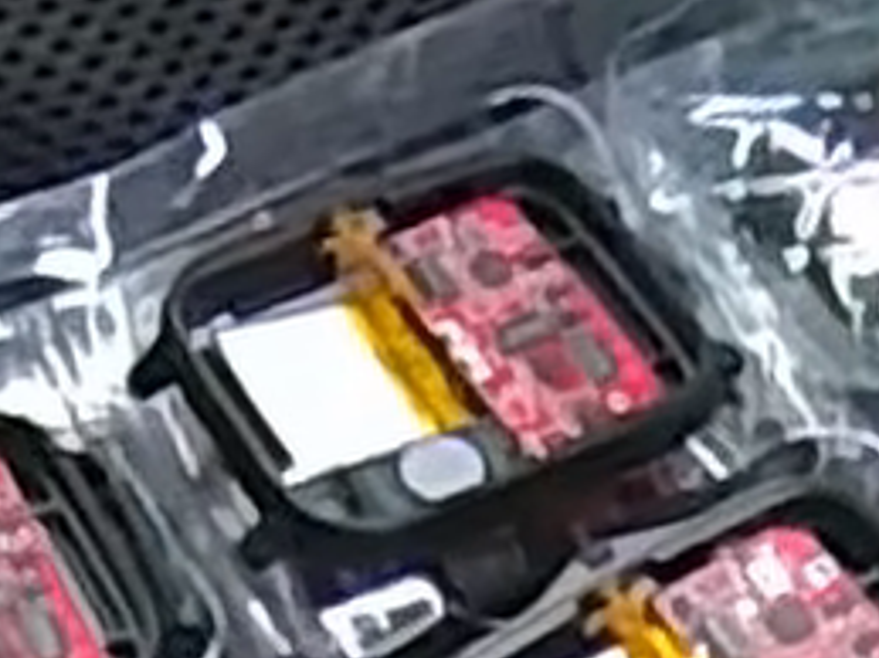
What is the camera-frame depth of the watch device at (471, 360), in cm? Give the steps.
Edges: (250, 554), (729, 349)
Physical span across the line of sight ≈ 4.7 cm
Apparent span = √((729 - 250)² + (554 - 349)²) = 521 px
Focal length ≈ 2610 px
Depth = focal length × physical span / apparent span = 2610 × 4.7 / 521 = 23.5 cm
